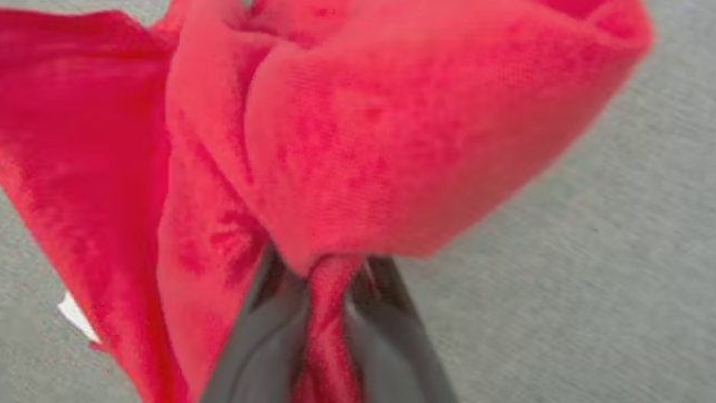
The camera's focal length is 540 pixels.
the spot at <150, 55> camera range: 20 cm
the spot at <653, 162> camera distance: 23 cm
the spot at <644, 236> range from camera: 22 cm
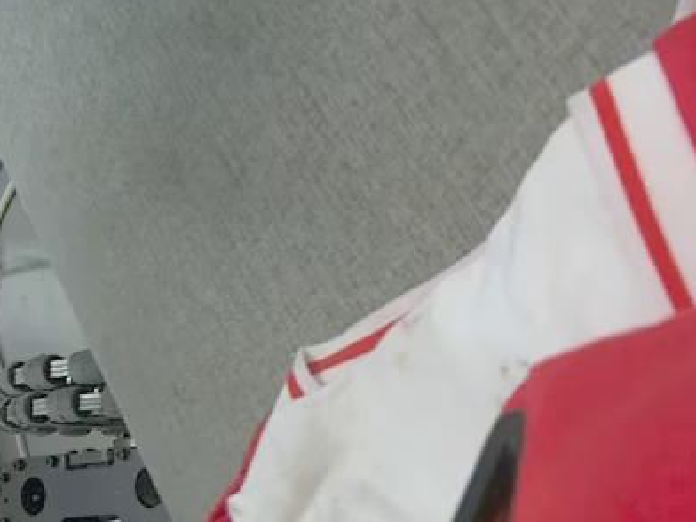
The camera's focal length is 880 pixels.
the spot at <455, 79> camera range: 20 cm
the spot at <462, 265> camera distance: 18 cm
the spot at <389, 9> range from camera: 21 cm
